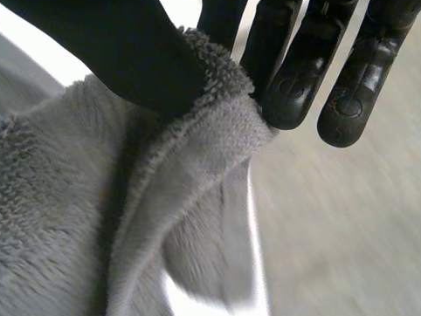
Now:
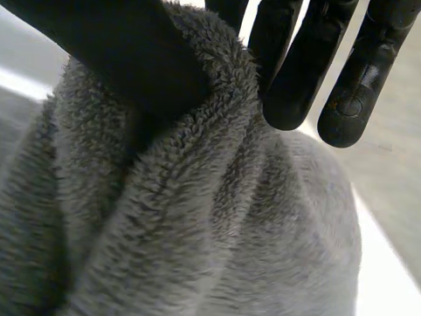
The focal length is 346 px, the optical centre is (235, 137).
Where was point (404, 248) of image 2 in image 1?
[268, 239]
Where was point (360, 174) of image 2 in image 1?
[261, 164]
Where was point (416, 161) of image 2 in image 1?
[310, 170]
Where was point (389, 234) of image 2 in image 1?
[261, 224]
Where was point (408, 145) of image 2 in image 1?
[310, 154]
